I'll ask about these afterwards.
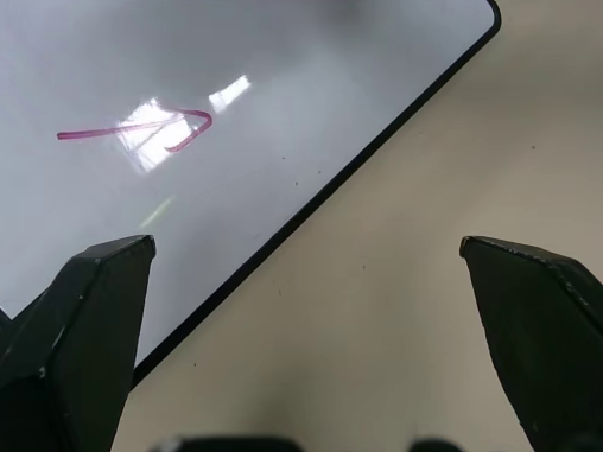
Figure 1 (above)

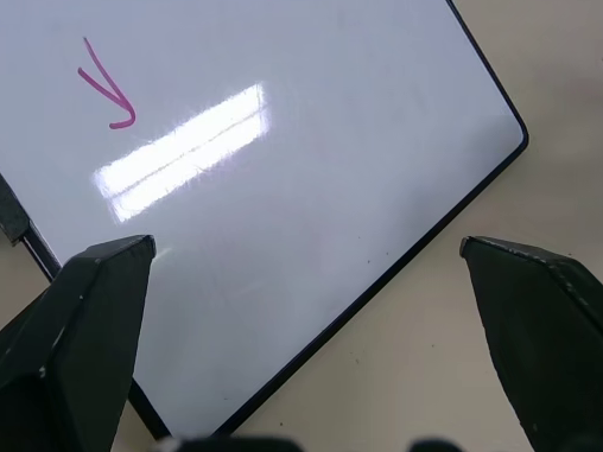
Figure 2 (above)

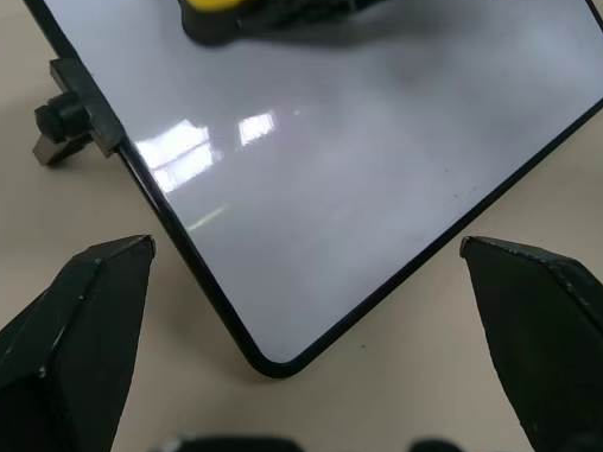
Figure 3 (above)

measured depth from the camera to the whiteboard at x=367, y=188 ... 18.6 cm.
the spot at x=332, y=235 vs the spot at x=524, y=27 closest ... The spot at x=332, y=235.
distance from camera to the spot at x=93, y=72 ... 14.5 cm.
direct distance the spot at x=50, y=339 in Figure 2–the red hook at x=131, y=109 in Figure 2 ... 12.8 cm.
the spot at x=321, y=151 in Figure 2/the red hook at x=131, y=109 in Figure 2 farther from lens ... The spot at x=321, y=151 in Figure 2.
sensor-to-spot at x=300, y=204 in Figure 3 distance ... 17.2 cm.
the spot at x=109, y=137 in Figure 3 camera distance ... 14.1 cm.
